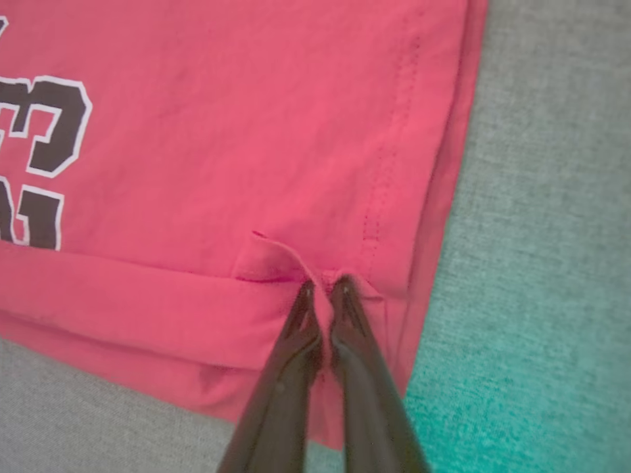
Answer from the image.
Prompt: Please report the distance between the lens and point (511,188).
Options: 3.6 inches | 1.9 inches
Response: 3.6 inches

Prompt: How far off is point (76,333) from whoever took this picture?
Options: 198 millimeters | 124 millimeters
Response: 124 millimeters

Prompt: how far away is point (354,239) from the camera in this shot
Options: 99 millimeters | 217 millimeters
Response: 99 millimeters

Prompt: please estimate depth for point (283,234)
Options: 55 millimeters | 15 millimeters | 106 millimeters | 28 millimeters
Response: 106 millimeters

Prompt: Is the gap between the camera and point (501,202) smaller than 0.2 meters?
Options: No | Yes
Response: Yes

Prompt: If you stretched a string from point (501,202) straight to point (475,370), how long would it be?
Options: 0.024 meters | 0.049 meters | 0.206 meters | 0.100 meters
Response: 0.049 meters

